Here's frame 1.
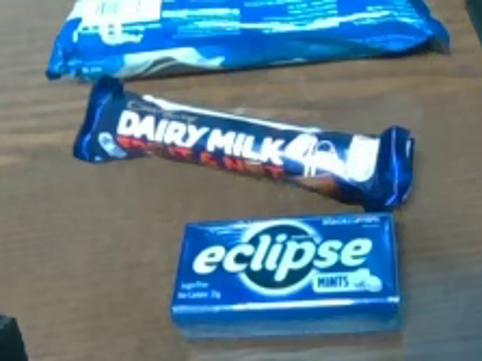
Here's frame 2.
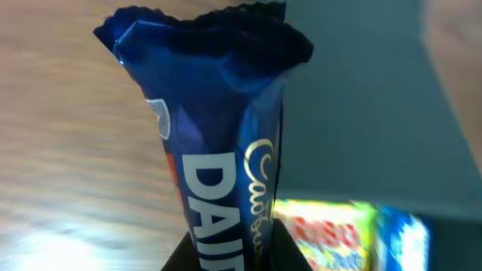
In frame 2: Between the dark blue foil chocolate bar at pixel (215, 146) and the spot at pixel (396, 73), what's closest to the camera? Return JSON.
{"value": "dark blue foil chocolate bar at pixel (215, 146)"}
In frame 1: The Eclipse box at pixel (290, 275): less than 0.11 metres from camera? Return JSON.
{"value": false}
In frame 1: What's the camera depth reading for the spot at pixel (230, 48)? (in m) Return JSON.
{"value_m": 0.322}
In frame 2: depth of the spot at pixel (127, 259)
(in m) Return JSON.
{"value_m": 0.237}
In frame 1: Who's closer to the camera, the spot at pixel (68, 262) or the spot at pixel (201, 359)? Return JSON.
{"value": "spot at pixel (201, 359)"}
